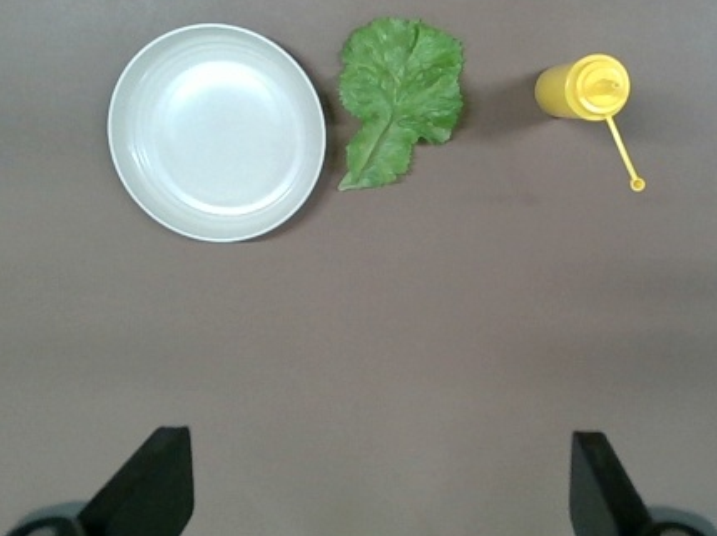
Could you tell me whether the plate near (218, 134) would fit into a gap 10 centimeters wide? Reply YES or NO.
NO.
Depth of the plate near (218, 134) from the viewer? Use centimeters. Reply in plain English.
The range from the camera to the plate near (218, 134) is 60.9 centimeters.
